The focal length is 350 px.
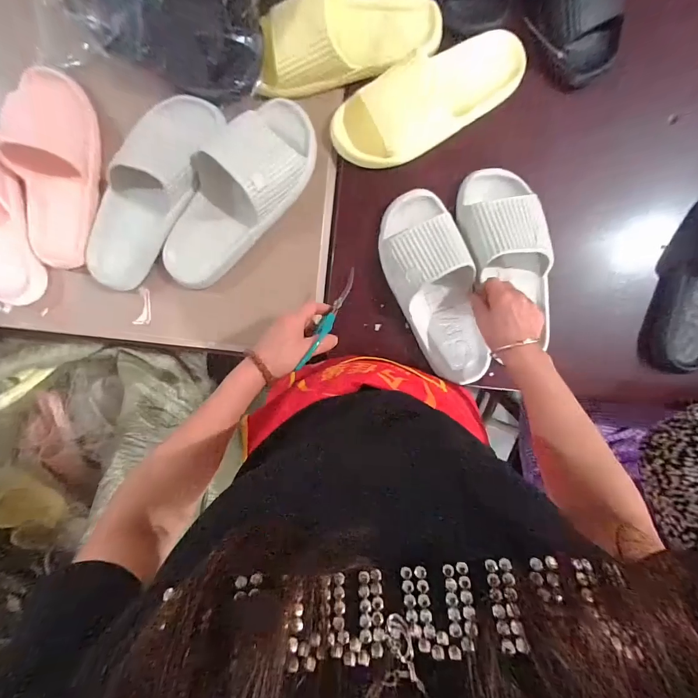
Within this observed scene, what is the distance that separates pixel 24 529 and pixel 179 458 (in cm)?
74.0

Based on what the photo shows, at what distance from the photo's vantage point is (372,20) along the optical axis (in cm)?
45.3

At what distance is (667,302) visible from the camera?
1.620 ft

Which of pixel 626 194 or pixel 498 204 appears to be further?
pixel 626 194

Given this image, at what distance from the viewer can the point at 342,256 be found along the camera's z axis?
51.6 cm

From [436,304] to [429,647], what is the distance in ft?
1.37

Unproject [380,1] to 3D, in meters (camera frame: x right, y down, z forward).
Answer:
(0.041, -0.444, 0.450)

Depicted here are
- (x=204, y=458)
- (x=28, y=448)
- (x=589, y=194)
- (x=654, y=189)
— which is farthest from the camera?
(x=589, y=194)

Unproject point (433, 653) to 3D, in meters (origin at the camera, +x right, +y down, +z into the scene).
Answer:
(0.033, 0.120, 0.138)

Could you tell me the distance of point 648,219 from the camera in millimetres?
899

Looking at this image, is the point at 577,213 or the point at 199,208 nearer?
the point at 199,208

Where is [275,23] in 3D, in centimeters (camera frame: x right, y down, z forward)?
(-9.2, -41.0, 44.3)

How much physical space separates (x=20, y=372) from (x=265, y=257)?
47.2 cm

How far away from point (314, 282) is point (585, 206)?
954 mm

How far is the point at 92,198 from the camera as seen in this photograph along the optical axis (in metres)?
0.50

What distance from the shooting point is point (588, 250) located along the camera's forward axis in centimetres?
106.5

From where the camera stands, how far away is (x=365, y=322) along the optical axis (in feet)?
1.72

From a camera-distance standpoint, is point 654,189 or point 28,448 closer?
point 28,448

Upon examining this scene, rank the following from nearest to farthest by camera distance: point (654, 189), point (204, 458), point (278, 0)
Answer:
point (204, 458)
point (278, 0)
point (654, 189)

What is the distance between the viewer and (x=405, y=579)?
15.6 centimetres

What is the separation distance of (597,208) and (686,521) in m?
0.89

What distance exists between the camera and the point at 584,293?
1.09 metres

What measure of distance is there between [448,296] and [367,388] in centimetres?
22.0
